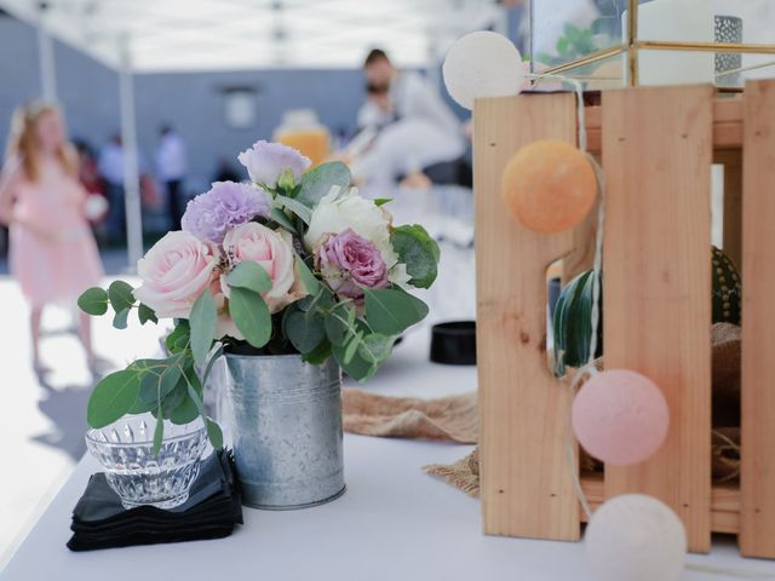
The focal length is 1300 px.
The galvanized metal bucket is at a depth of 104.0 cm.
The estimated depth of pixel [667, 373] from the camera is 92.2 cm.
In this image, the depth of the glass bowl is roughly 103.3 cm.
